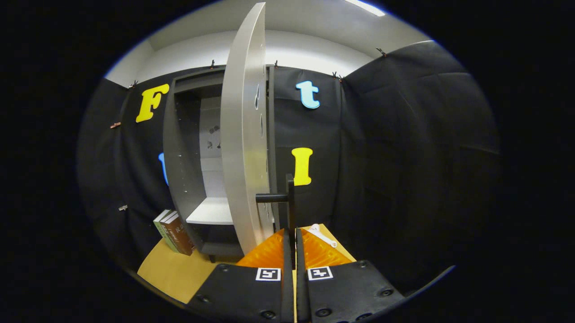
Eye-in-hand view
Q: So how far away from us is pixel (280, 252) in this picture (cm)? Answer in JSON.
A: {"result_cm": 9.2}
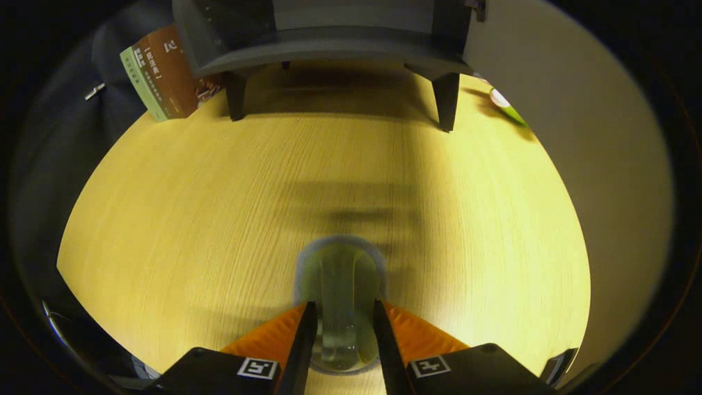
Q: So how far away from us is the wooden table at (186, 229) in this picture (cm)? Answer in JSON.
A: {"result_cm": 20.3}
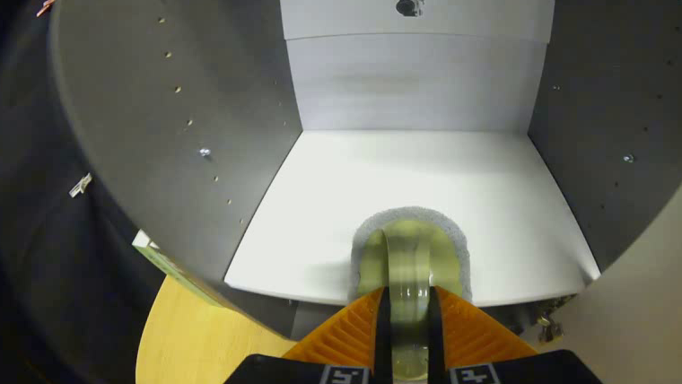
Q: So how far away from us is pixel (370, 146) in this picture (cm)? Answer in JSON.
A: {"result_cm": 37.8}
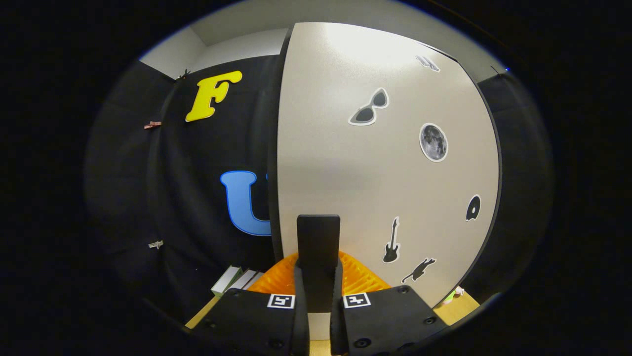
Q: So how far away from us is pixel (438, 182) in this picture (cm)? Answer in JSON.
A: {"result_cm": 14.0}
